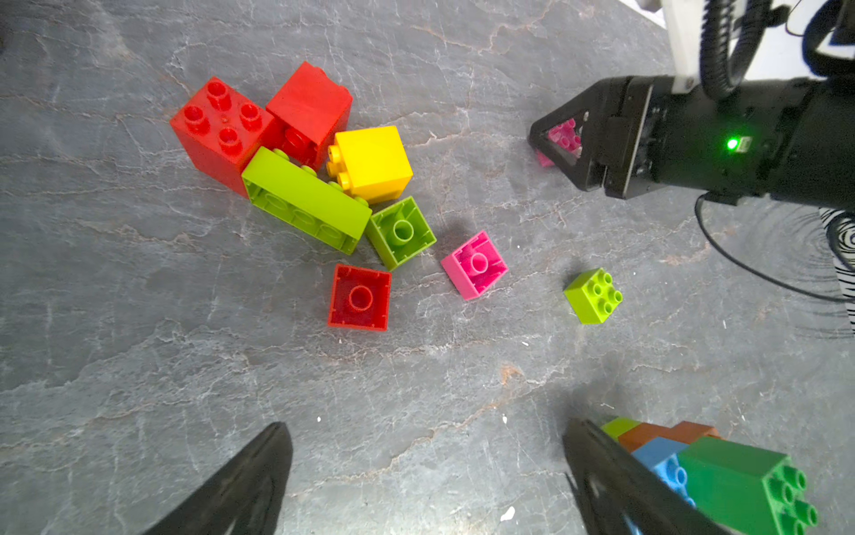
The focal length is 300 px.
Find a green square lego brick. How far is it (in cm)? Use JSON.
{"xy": [592, 294], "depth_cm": 23.4}
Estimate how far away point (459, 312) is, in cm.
21.2
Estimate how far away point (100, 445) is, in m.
0.133
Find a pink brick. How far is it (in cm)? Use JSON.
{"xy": [473, 266], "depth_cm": 20.9}
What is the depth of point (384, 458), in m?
0.175
